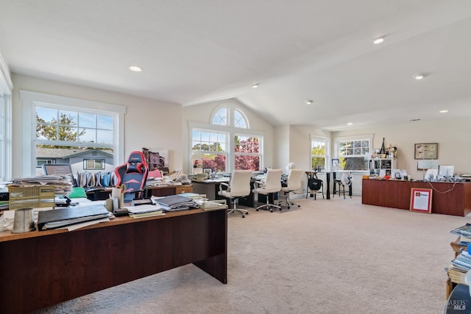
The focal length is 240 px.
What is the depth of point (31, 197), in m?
1.627
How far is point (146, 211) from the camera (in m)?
1.730
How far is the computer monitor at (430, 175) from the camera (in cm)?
547.7
